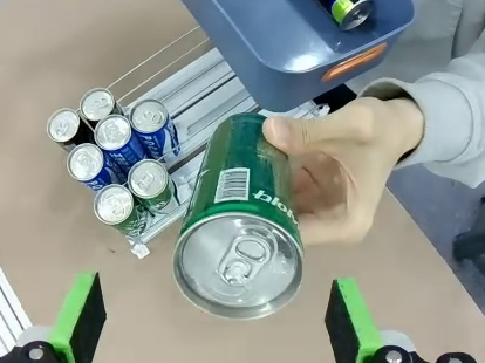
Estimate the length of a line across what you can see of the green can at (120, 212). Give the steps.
Actual size ≈ 4.7 cm
Endpoints: (113, 226), (130, 193)
Size in pixels = √((130 - 113)² + (226 - 193)²) = 37 px
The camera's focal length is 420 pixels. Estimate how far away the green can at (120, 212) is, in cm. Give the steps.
Depth = focal length × actual size / size in pixels = 420 × 4.7 / 37 = 53.4 cm
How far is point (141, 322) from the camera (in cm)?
61.1
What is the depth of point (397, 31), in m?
0.378
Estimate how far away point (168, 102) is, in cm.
70.4
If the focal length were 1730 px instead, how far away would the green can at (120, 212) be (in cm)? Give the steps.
Depth = focal length × actual size / size in pixels = 1730 × 4.7 / 37 = 219.8 cm
